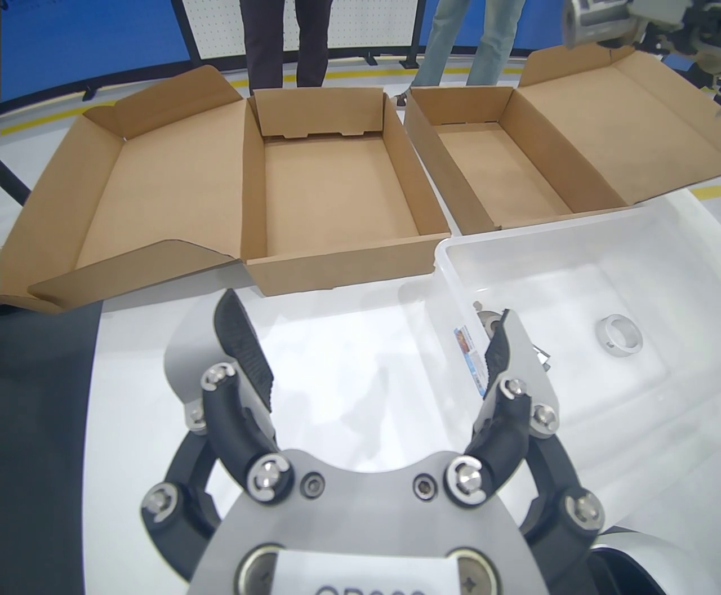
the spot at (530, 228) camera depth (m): 0.26
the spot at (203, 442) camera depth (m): 0.08
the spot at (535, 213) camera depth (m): 0.40
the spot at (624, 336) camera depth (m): 0.31
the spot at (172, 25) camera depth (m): 1.19
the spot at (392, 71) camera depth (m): 1.70
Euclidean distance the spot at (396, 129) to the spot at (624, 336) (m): 0.41
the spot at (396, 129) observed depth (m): 0.40
